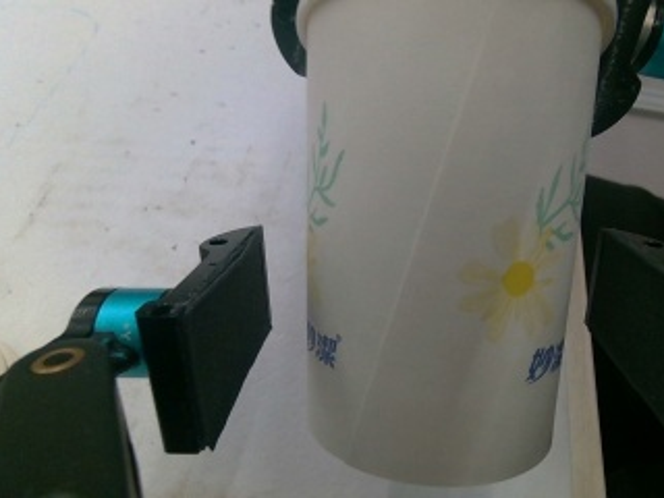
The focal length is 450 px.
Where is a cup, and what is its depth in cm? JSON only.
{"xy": [436, 258], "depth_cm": 8.4}
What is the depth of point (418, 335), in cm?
8.8
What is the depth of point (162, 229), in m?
0.222
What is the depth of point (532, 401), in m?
0.095
